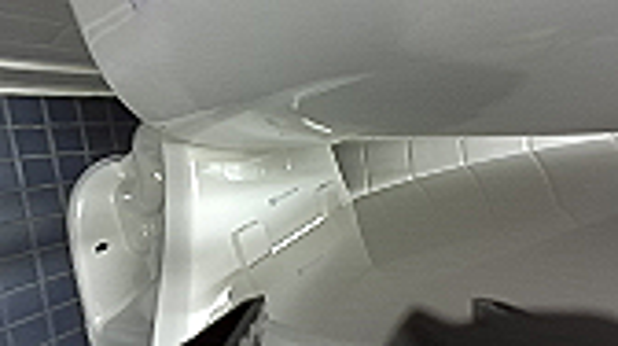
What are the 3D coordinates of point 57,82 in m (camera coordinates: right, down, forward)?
(-0.404, -0.162, 0.535)

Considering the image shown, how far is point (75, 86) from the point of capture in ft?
1.834

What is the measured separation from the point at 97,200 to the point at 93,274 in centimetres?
12.6

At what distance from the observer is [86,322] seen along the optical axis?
1.843 feet

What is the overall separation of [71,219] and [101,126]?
6.89 inches

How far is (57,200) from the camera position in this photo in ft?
1.792

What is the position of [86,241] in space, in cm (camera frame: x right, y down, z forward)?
(-37.0, 10.0, 55.7)

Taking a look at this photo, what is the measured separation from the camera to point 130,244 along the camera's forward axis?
0.608 metres

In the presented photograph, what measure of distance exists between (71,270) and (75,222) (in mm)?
82

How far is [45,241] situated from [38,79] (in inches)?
10.13

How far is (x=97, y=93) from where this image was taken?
60.5 centimetres

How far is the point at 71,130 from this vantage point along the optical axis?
0.573 meters

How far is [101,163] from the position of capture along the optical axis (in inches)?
23.62

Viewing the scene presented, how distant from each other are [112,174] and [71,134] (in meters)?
0.094

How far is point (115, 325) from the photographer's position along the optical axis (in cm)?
55.6

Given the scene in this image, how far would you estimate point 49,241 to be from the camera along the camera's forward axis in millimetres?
535

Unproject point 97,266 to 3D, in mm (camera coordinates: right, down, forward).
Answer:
(-358, 146, 566)

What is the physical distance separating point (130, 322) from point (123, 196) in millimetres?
216
